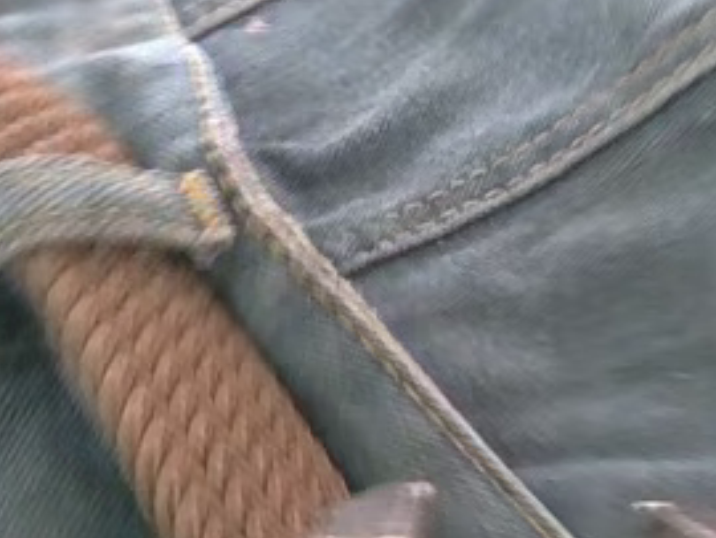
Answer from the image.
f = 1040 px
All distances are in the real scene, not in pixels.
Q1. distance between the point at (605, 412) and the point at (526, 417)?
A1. around 1.2 cm

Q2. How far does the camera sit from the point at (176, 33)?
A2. around 22.7 cm

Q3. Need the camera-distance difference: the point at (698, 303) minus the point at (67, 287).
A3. around 3.3 cm

